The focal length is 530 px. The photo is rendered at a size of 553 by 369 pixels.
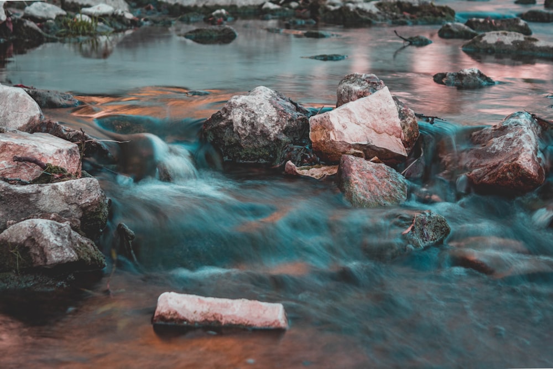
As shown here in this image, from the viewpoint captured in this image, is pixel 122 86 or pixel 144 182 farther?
pixel 122 86

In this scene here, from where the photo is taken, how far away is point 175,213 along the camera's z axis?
14.2ft

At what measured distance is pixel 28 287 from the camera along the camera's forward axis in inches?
124

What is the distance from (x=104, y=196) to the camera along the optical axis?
3.92 meters

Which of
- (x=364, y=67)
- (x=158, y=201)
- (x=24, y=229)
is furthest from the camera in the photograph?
(x=364, y=67)

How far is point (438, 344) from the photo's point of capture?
2895 millimetres

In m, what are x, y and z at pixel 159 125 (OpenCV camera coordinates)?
(-1.35, -0.68, 6.10)

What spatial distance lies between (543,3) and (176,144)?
23560mm

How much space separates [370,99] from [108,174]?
2.59 m

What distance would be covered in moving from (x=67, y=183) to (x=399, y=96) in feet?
17.2

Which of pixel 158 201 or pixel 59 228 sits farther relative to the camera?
pixel 158 201

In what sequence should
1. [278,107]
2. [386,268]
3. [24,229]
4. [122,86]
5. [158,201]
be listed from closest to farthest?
[24,229] → [386,268] → [158,201] → [278,107] → [122,86]

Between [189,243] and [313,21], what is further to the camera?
[313,21]

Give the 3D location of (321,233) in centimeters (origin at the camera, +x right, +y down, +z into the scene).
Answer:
(36, 39, 426)

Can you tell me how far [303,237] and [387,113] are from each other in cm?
171

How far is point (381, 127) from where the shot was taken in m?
5.18

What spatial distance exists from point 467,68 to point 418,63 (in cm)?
154

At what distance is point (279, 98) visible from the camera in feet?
19.1

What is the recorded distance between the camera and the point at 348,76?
20.0ft

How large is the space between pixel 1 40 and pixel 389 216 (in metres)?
12.3

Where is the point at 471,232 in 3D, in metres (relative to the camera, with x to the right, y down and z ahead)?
(1.59, 0.39, 4.30)

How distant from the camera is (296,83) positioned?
843 centimetres

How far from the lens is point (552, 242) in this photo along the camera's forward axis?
420 centimetres
